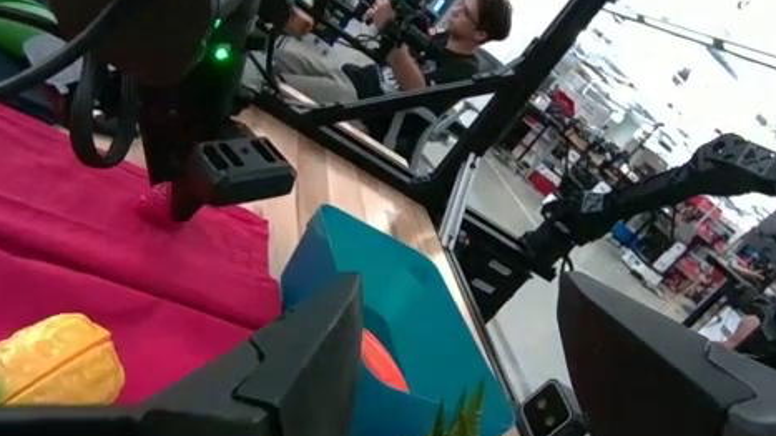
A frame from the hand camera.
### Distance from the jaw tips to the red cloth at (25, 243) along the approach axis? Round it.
17 cm

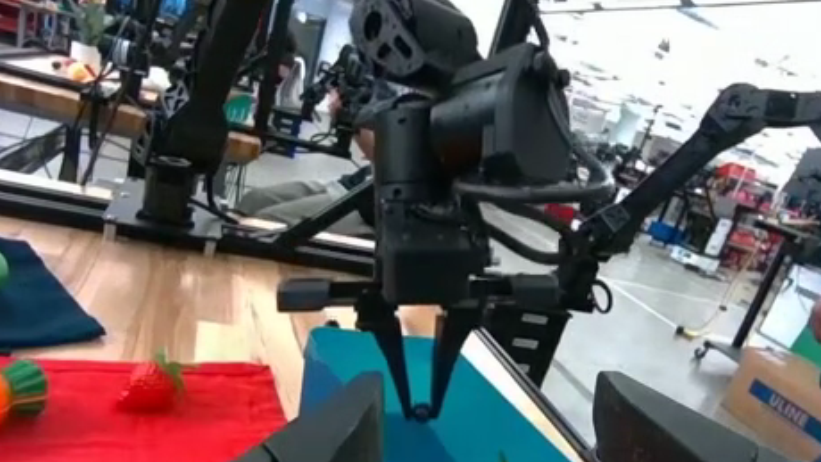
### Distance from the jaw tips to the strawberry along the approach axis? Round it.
25 cm

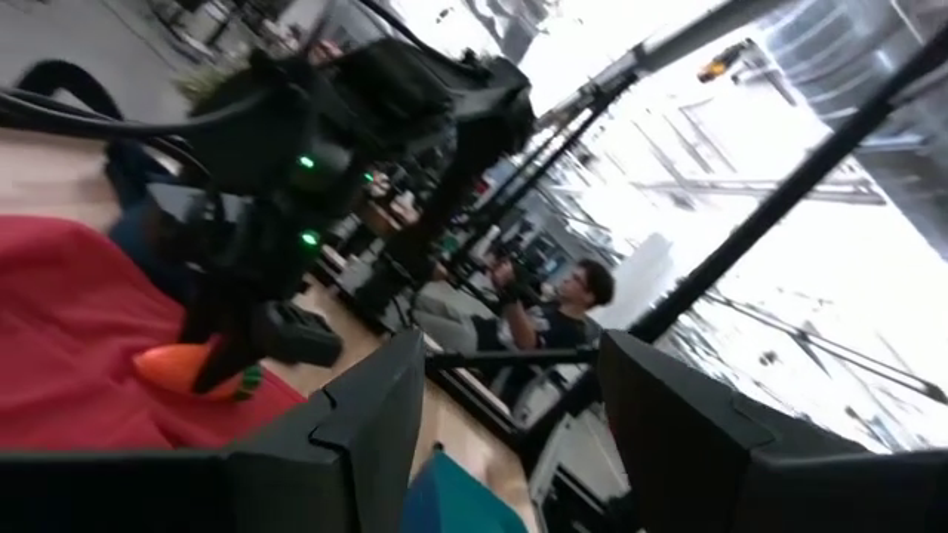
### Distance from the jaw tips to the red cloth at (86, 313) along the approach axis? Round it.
21 cm

